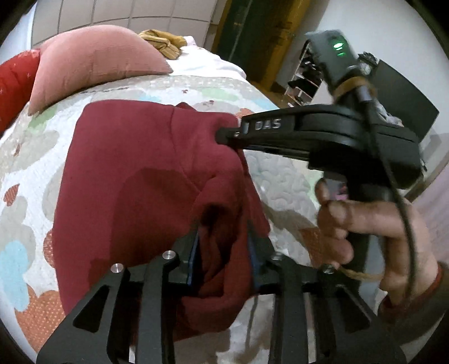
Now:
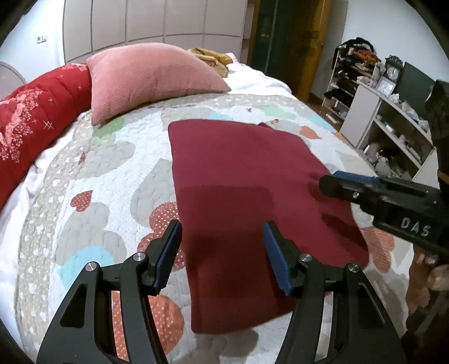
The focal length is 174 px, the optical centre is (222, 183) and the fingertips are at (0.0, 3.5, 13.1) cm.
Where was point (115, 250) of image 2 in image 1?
[28, 245]
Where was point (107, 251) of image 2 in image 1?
[23, 245]
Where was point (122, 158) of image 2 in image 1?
[46, 149]
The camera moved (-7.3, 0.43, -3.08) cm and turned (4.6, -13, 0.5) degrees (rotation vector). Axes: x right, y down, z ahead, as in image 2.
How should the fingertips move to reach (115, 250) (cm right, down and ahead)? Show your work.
Same point in image 1: (28, 245)
Lens distortion: too large to triangulate
Depth by eye ≈ 15.9 cm
Right of the camera ≈ -12.2 cm
Down from the camera ≈ 7.7 cm
From the fingertips = (right, down, depth) − fingertips = (-12.2, 7.7, 15.9) − (0.0, 3.5, 13.1) = (-12.2, 4.2, 2.8) cm
Is that point where the fingertips would close? no
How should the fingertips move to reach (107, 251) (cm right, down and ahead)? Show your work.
Same point in image 1: (23, 245)
Lens distortion: too large to triangulate
Depth by eye ≈ 15.6 cm
Right of the camera ≈ -13.2 cm
Down from the camera ≈ 7.8 cm
From the fingertips = (right, down, depth) − fingertips = (-13.2, 7.8, 15.6) − (0.0, 3.5, 13.1) = (-13.2, 4.3, 2.5) cm
Is that point where the fingertips would close? no
